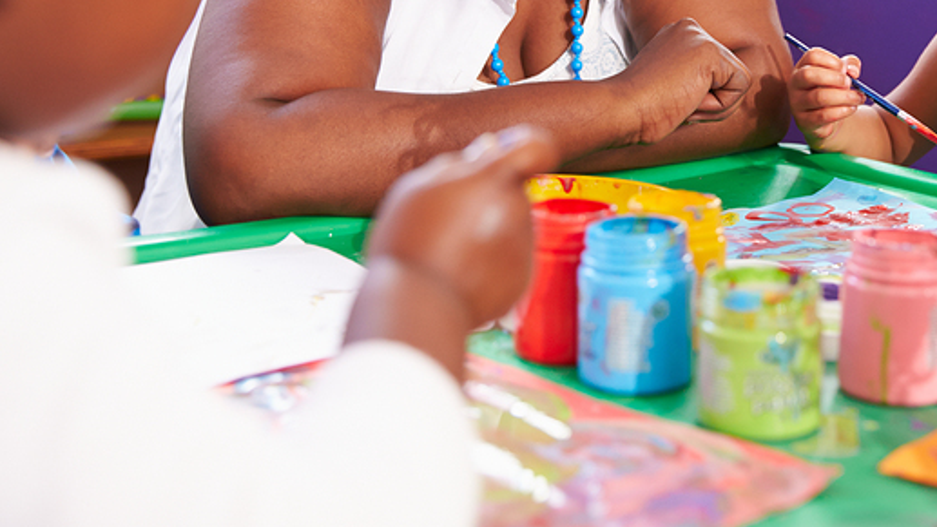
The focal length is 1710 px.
**Depth reading at the painted paper at (879, 209), in m?**
1.087 m

**How far does the camera sit from the jar of paint at (899, 317), in m?**
0.777 m

**Tell me how far into the scene the blue paint jar at (635, 306) sits, measured from the camera. Measure in m.**
0.786 m

**The plastic container at (646, 203) or the surface at (477, 20), farther from camera?**
the surface at (477, 20)

**I need to know which of the surface at (40, 330) and the surface at (785, 337) is farther from the camera.**
the surface at (785, 337)

**How far does the jar of paint at (899, 317) sit from the plastic container at (646, 203), in m?**
0.251 m

